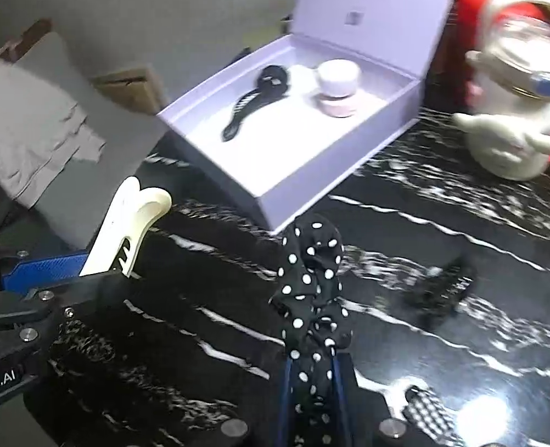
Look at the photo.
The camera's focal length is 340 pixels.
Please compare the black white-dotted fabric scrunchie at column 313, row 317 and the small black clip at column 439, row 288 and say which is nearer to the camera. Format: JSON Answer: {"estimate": "black white-dotted fabric scrunchie"}
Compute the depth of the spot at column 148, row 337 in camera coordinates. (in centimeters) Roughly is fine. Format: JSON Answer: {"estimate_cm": 30}
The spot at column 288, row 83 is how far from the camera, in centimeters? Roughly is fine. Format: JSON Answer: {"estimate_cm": 42}
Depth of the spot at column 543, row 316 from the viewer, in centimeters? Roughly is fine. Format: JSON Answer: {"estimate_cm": 21}
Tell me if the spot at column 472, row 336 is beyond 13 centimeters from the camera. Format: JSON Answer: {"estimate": true}
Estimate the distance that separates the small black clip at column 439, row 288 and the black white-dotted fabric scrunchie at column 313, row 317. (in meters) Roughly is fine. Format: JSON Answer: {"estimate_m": 0.17}
